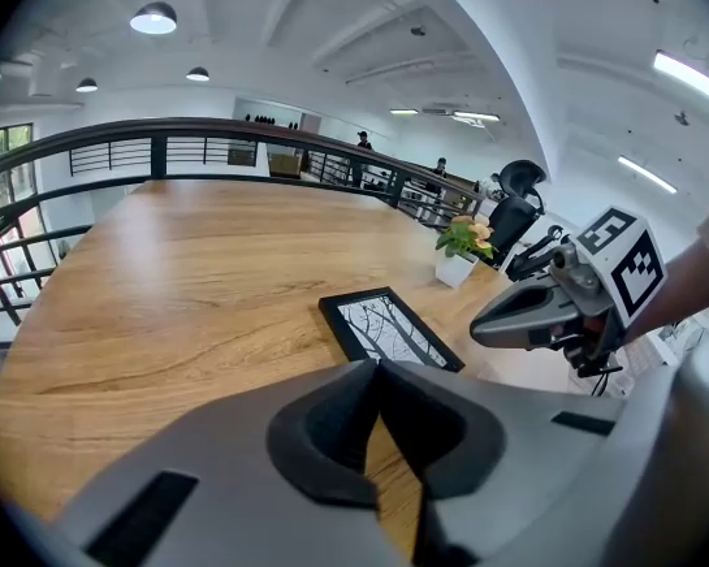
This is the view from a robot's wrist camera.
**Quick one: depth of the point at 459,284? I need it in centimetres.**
Around 35.9 cm.

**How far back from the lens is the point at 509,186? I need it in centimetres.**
It's about 58.6 cm away.

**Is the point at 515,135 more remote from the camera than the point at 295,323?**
Yes

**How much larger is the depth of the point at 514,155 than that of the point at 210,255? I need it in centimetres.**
Approximately 288.5 cm.

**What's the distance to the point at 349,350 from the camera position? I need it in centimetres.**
Somewhere near 19.2 cm.

